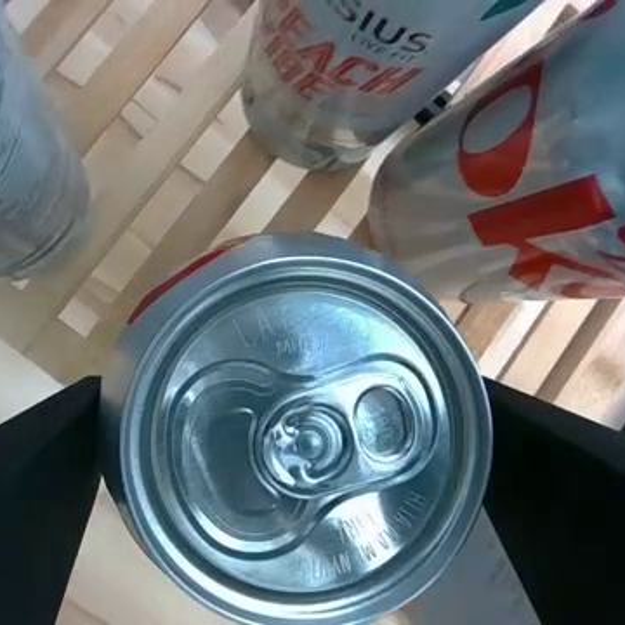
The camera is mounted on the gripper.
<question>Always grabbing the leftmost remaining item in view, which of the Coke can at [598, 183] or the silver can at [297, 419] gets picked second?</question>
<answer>The Coke can</answer>
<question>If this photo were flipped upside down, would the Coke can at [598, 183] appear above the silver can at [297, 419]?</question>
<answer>No</answer>
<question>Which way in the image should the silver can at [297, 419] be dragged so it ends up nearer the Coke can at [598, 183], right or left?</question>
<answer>Right</answer>
